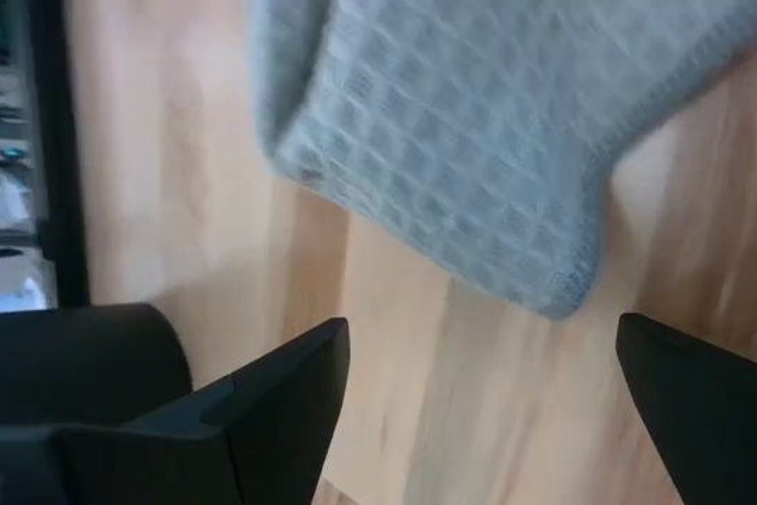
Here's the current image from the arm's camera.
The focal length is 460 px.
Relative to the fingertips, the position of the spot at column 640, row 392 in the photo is lower.
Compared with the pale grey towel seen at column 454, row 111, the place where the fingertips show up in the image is lower.
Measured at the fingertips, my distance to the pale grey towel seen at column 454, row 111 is 5 cm.
